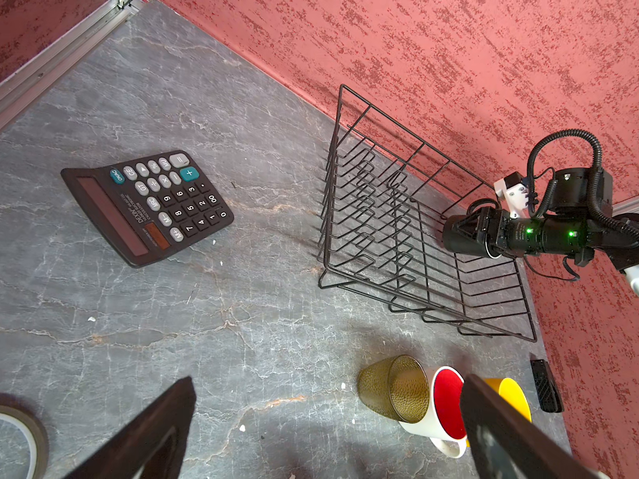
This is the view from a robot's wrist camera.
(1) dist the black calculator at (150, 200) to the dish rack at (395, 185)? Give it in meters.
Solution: My estimate is 0.481 m.
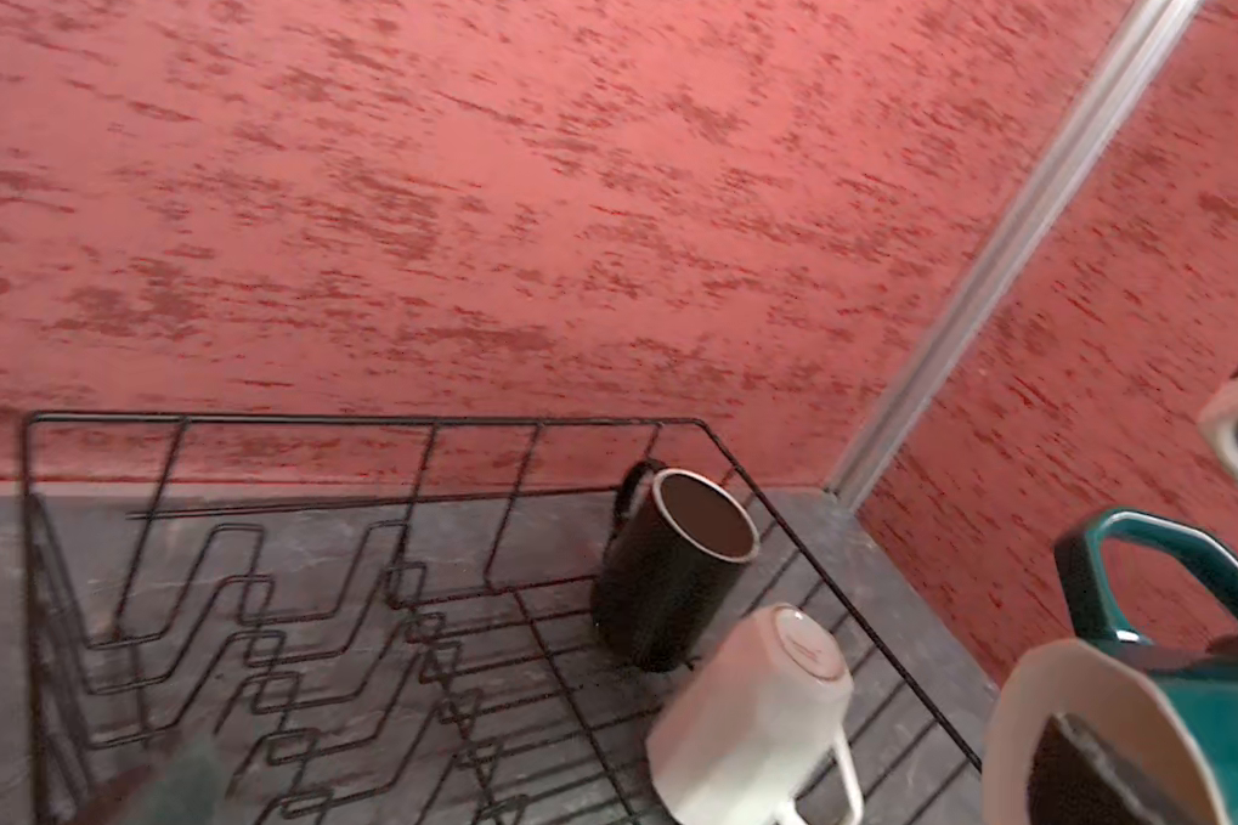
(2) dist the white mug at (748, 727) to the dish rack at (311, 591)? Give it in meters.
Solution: My estimate is 0.269 m.
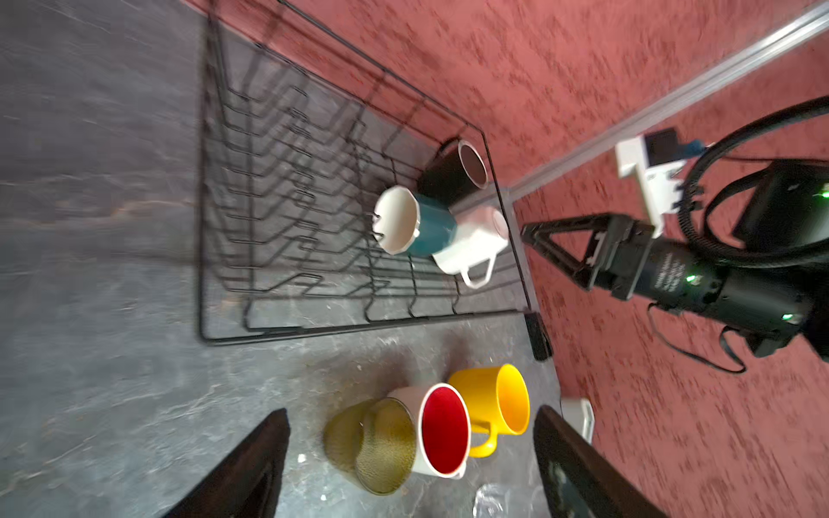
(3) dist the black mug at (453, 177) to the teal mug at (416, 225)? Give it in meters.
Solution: My estimate is 0.146 m.
